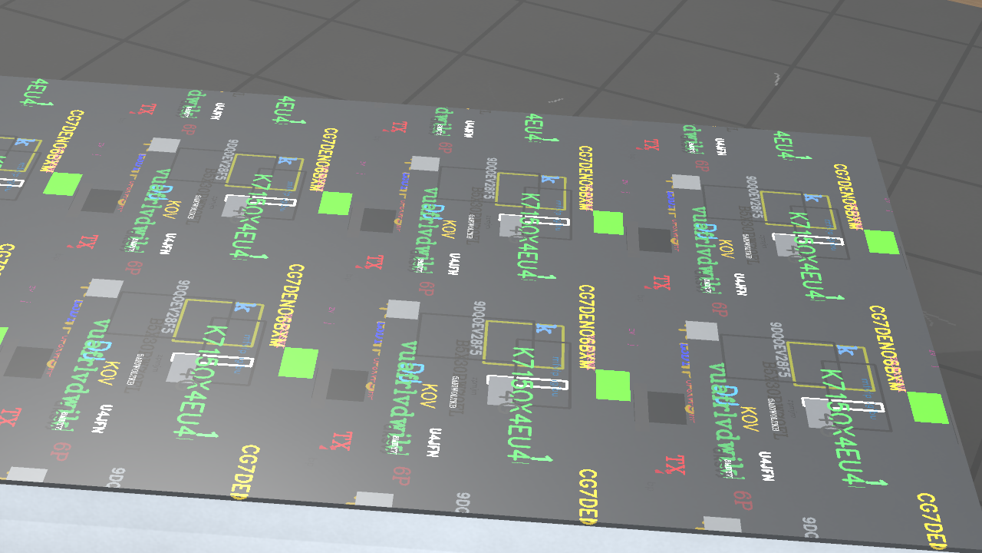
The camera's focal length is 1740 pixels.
checking depth order, point (837, 405) or point (329, 153) nearer the camera? Tell me briefly.
=> Point (837, 405) is nearer.
Guess how far point (570, 136) is from the lens. Tell me briefly.
=> Approximately 39.9 centimetres.
Estimate the distance between the camera and point (621, 13). Tell me briefly.
=> 50.8 centimetres or so.
